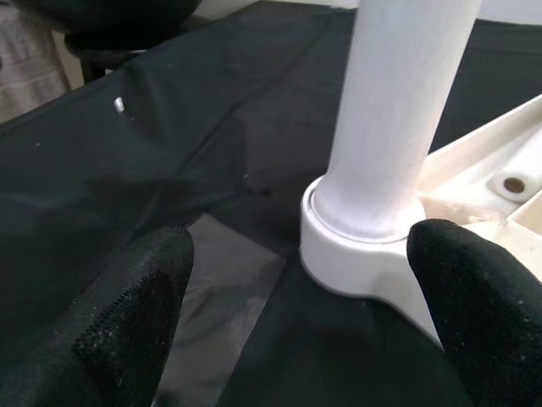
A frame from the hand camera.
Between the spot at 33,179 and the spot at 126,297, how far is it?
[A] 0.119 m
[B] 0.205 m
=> [B] 0.205 m
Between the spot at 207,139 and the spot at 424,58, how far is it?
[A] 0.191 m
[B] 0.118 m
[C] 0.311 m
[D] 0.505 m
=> [A] 0.191 m
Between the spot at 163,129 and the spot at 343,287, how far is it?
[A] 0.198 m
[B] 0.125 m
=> [A] 0.198 m
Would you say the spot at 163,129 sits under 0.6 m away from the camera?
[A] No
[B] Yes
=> [B] Yes
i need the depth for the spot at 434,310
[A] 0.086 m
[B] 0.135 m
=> [A] 0.086 m
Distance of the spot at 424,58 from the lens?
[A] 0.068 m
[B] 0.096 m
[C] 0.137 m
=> [B] 0.096 m
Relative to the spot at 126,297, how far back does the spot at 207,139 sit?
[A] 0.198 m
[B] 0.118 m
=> [A] 0.198 m
